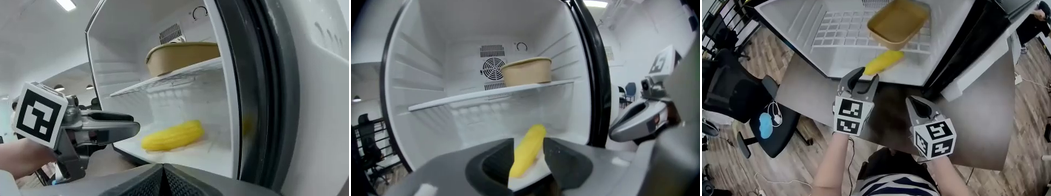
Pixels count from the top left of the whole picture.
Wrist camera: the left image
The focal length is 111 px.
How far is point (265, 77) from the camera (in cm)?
5.5
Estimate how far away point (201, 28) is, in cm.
28.2
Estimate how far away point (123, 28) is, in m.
0.34
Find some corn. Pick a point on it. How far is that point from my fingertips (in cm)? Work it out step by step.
Where the fingertips would meet: pixel (157, 158), depth ~ 10.7 cm
Corn: pixel (172, 135), depth ~ 25.4 cm
Forward = object depth - fingertip depth = 25.4 - 10.7 = 14.7 cm
Right of the fingertips ~ 2.7 cm
Down from the fingertips ~ 1.5 cm
Distance = sqrt(forward**2 + right**2 + down**2) = sqrt(14.7**2 + 2.7**2 + 1.5**2) = 15.0 cm
